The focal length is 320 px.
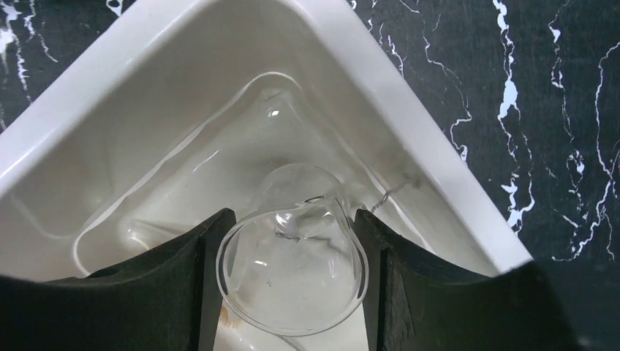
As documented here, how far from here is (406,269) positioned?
2.93 inches

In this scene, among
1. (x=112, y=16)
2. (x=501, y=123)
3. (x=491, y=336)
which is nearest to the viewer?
(x=491, y=336)

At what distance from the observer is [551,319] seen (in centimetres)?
3.3

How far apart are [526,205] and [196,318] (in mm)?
262

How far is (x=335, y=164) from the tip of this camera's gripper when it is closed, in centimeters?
5.1

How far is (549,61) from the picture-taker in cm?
23.0

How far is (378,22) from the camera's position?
0.218 metres

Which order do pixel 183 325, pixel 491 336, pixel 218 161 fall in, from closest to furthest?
pixel 491 336
pixel 183 325
pixel 218 161

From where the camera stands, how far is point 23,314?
0.133ft

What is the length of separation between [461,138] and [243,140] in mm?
163

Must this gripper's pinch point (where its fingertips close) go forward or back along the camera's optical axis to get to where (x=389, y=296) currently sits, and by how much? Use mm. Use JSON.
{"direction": "back", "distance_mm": 66}

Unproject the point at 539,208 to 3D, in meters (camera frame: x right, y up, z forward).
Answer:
(0.186, -0.024, 0.254)

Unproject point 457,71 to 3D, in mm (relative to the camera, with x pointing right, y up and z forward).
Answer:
(106, 78, 228)

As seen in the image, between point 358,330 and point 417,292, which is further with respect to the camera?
point 358,330

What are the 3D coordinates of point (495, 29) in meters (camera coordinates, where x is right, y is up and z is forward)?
(0.131, 0.106, 0.223)

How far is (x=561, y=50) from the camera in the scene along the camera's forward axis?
0.228 metres

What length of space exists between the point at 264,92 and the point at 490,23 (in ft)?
0.566

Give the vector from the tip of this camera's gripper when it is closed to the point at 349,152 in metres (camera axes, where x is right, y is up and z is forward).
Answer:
(0.030, 0.032, 0.030)

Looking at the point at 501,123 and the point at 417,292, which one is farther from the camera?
the point at 501,123

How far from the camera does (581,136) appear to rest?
243 millimetres

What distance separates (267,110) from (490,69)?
0.552 feet

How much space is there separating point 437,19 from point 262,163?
0.159 meters

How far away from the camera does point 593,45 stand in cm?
22.9

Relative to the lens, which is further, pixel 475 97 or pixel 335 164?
pixel 475 97

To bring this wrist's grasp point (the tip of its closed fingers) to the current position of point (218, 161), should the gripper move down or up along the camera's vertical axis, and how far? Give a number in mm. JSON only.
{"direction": "up", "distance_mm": 27}

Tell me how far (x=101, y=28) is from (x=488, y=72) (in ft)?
0.892

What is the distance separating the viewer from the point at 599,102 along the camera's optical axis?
23.8 cm
